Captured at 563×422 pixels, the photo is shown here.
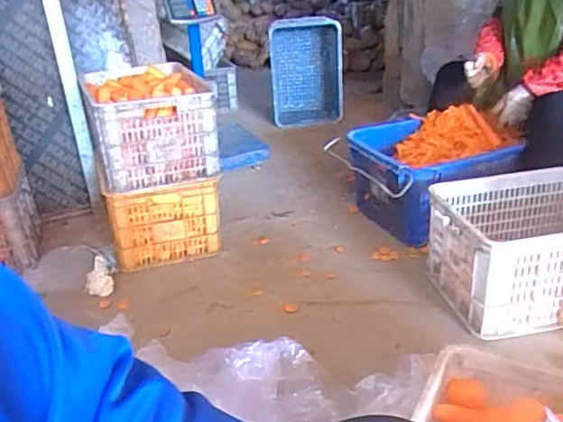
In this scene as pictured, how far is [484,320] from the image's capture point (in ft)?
4.227

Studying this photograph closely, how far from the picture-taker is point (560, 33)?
5.791ft

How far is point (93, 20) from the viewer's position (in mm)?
2124

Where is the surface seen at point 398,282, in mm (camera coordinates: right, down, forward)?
(340, 209, 1527)

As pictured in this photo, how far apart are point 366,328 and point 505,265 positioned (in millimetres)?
372

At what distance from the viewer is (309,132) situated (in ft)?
8.989

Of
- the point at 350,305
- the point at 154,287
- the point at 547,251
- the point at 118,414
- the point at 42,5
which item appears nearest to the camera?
the point at 118,414

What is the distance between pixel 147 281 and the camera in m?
1.657

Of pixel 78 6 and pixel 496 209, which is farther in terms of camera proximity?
pixel 78 6

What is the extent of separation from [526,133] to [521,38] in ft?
1.026

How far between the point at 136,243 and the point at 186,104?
462mm

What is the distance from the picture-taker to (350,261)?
165.1 cm

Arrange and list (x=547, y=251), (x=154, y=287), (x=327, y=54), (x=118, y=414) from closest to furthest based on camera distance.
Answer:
(x=118, y=414) < (x=547, y=251) < (x=154, y=287) < (x=327, y=54)

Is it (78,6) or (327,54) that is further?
(327,54)

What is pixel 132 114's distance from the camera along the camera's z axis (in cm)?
150.7

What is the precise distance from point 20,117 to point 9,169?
1.370 ft

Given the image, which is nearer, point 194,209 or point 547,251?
point 547,251

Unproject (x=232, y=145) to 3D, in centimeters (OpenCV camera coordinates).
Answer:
(-21.8, -29.1, 233.2)

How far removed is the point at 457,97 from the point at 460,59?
1.003 ft

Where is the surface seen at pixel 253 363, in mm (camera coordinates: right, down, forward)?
(-52, 281, 965)

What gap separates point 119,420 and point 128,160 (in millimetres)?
1284

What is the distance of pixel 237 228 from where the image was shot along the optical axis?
192.3 cm

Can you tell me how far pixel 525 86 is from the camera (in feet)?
5.574
